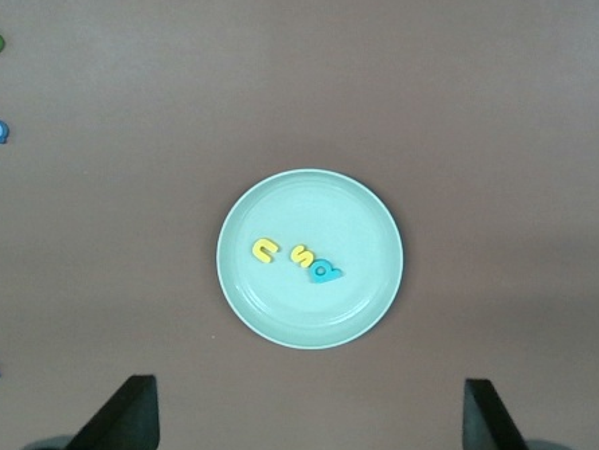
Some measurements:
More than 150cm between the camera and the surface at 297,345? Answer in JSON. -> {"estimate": false}
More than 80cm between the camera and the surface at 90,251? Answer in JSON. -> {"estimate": false}
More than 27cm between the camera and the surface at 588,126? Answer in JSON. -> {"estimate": true}
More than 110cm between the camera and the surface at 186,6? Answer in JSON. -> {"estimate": false}
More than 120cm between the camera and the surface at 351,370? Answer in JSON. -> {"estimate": false}
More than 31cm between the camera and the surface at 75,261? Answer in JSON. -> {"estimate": true}
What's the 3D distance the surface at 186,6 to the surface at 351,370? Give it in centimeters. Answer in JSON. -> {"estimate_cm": 43.9}
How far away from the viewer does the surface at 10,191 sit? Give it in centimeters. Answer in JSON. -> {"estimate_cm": 60.5}
